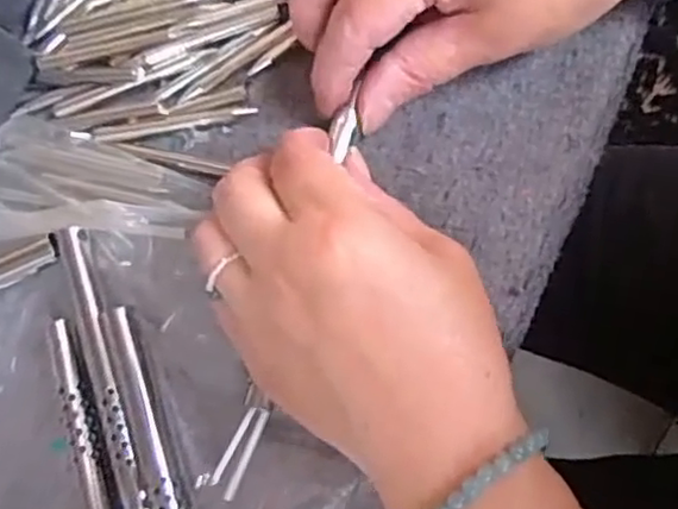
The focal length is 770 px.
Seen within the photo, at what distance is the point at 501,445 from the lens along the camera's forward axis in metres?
0.210

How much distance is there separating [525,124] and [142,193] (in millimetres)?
143

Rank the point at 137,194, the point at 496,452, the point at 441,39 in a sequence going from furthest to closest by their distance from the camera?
the point at 137,194, the point at 441,39, the point at 496,452

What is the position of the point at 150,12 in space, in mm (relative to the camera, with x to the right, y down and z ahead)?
(-70, -91, 301)

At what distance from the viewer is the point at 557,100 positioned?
0.911 feet

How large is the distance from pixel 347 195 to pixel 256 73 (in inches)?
3.71

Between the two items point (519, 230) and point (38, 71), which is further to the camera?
point (38, 71)

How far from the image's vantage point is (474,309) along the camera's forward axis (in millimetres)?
224

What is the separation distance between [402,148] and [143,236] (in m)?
0.099

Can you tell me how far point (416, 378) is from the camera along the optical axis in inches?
8.38

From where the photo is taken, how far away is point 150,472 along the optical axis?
26.2 centimetres

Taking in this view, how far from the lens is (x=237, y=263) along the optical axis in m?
0.238

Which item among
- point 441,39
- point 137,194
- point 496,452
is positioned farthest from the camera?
point 137,194

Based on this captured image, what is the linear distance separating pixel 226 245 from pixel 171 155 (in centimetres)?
6.9

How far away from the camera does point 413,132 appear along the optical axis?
11.11 inches

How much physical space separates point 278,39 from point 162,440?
0.500 feet

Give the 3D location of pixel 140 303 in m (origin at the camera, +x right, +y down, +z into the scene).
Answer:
(-0.070, 0.018, 0.279)

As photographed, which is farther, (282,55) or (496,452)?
(282,55)

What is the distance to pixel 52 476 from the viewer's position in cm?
27.6

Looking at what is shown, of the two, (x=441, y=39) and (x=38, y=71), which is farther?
(x=38, y=71)

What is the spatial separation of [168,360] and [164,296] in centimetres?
2.3

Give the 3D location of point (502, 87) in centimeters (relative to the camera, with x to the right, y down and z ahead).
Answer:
(6.1, -6.2, 28.2)

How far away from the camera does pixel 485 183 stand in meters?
0.271
